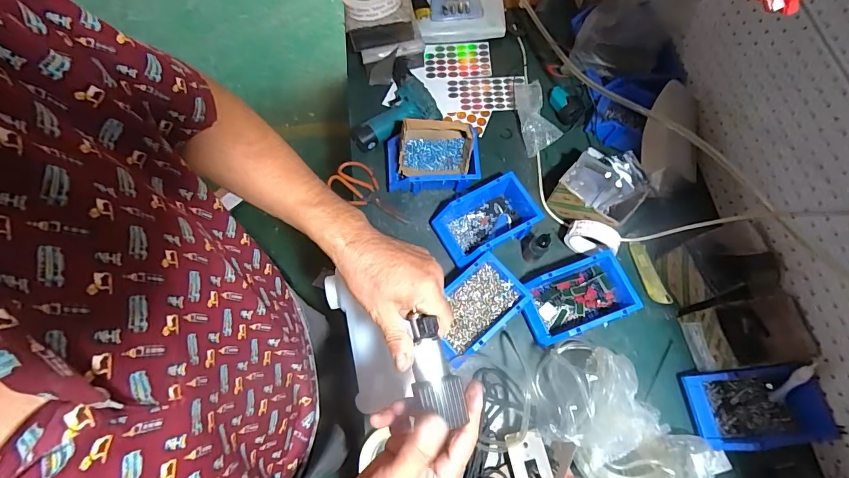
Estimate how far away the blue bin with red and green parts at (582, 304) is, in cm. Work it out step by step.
Edges: (525, 318), (628, 276)
True span ≈ 20.2 cm
Apparent span = √((628 - 525)² + (318 - 276)²) = 111 px
Focal length ≈ 400 px
Distance from the camera = focal length × true span / apparent span = 400 × 20.2 / 111 = 72.8 cm
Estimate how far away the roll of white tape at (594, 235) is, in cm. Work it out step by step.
Edges: (563, 237), (621, 239)
True span ≈ 11.1 cm
Apparent span = √((621 - 563)² + (239 - 237)²) = 58 px
Distance from the camera = focal length × true span / apparent span = 400 × 11.1 / 58 = 76.6 cm
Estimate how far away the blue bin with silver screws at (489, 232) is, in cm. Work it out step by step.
Edges: (440, 241), (530, 195)
True span ≈ 19.9 cm
Apparent span = √((530 - 440)² + (241 - 195)²) = 101 px
Distance from the camera = focal length × true span / apparent span = 400 × 19.9 / 101 = 78.8 cm
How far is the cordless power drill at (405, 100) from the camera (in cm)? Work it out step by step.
Edges: (352, 138), (436, 102)
True span ≈ 20.7 cm
Apparent span = √((436 - 352)² + (138 - 102)²) = 91 px
Distance from the camera = focal length × true span / apparent span = 400 × 20.7 / 91 = 91.0 cm
